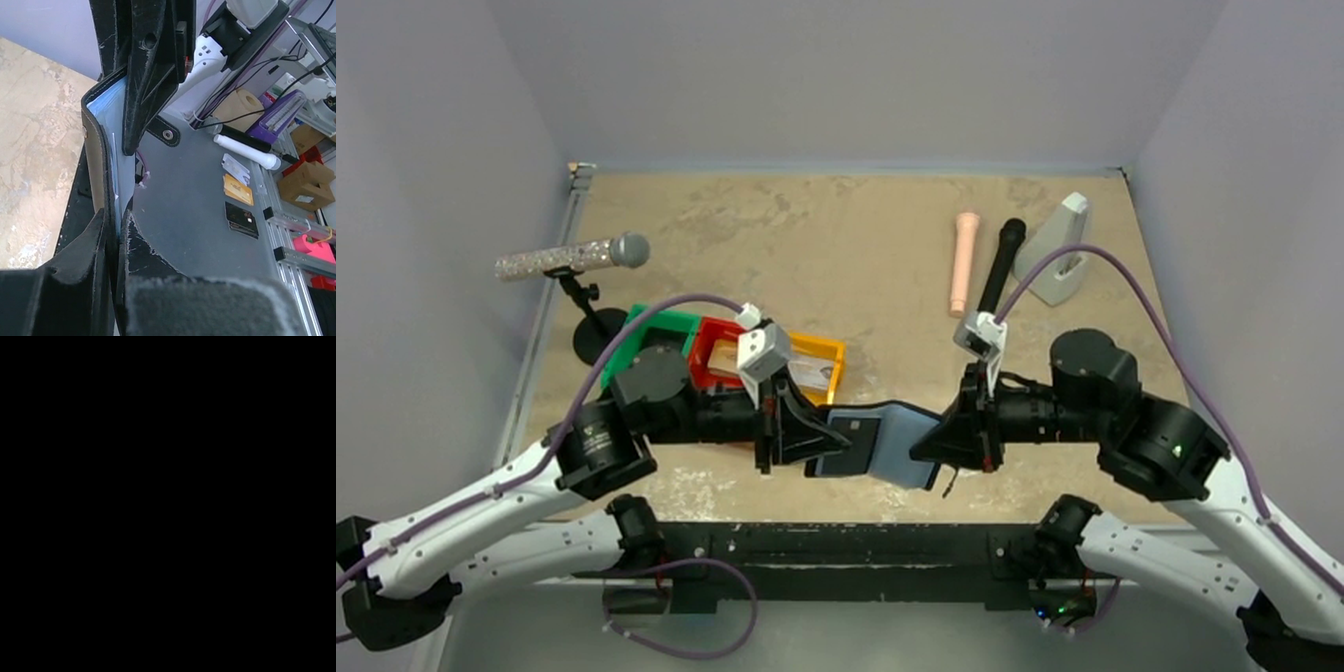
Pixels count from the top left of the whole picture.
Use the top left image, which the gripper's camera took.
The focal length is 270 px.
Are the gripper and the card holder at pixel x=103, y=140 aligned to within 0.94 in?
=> no
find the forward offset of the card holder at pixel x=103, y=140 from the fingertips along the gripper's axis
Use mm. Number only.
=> 12
